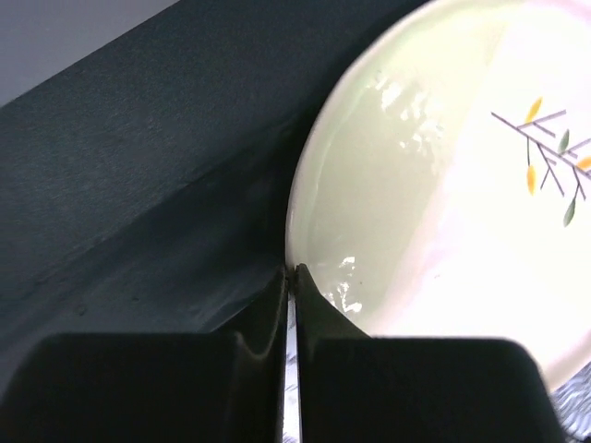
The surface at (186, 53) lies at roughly 13.8 centimetres from the camera.
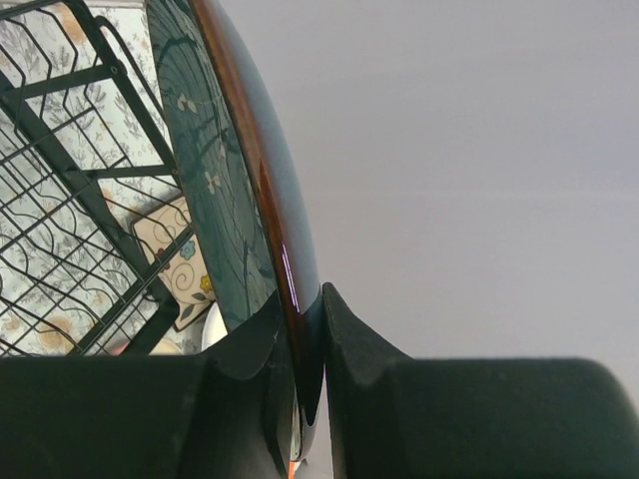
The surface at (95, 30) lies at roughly 29.7 centimetres from the camera.
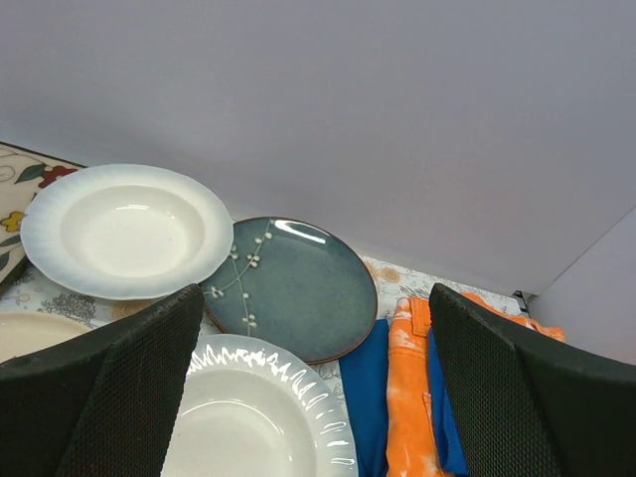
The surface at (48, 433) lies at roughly 6.5 centimetres from the camera.
